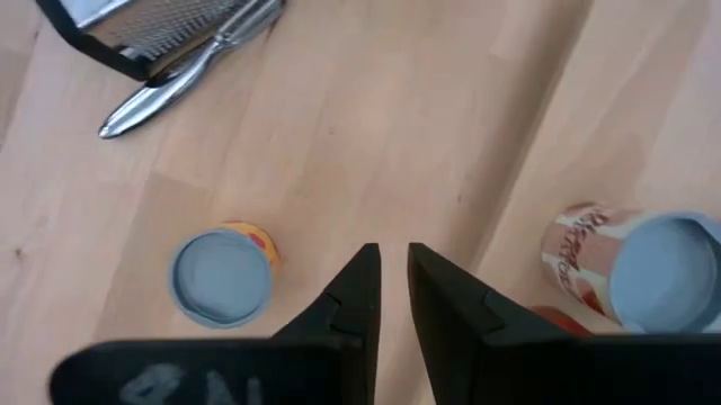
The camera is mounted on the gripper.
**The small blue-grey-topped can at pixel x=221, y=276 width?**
A grasp on the small blue-grey-topped can at pixel x=221, y=276 requires a jaw opening of about 2.5 inches.

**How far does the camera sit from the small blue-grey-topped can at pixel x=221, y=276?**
The small blue-grey-topped can at pixel x=221, y=276 lies at roughly 9.2 inches from the camera.

